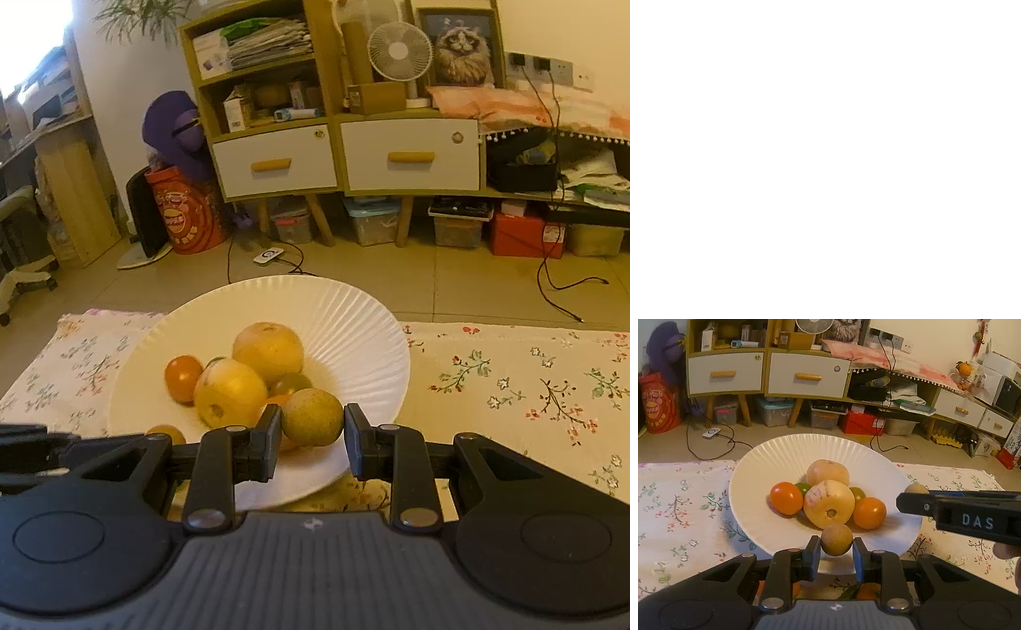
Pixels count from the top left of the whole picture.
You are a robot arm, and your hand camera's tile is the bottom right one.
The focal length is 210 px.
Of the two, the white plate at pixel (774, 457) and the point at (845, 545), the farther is the white plate at pixel (774, 457).
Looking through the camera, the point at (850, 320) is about 95.5 cm away.
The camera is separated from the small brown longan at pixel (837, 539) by 14.4 cm.
